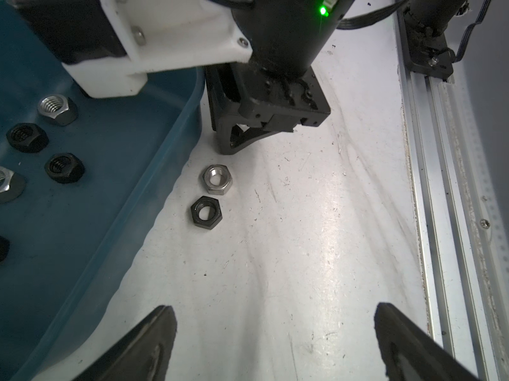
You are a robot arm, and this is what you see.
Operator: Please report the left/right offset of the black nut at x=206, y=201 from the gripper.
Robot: left: 5.0 cm
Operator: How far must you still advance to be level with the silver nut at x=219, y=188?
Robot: 10.7 cm
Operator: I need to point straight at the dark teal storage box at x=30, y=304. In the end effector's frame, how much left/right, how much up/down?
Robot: left: 15.9 cm; down: 4.2 cm
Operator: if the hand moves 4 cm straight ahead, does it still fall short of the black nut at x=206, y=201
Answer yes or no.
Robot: yes
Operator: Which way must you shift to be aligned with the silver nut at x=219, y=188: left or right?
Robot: left
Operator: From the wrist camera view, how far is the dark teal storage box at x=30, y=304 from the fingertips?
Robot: 16.8 cm
